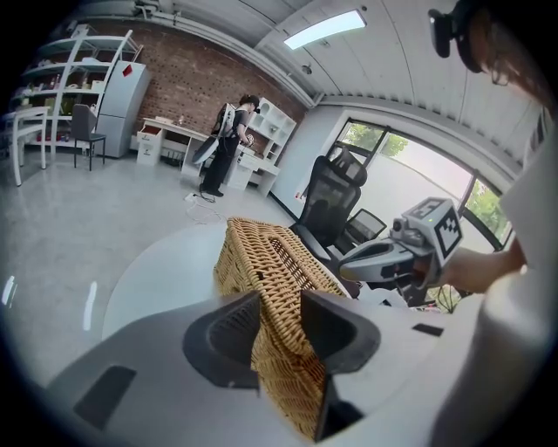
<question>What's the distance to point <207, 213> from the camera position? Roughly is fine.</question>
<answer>5 ft.</answer>
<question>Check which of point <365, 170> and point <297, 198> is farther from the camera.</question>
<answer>Point <297, 198>.</answer>
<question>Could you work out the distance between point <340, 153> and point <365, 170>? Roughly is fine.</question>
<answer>1 ft.</answer>
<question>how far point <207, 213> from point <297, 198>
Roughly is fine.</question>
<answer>6 ft.</answer>
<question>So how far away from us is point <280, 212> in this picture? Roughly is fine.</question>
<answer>9 ft.</answer>
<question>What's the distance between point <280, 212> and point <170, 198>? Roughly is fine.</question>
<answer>6 ft.</answer>
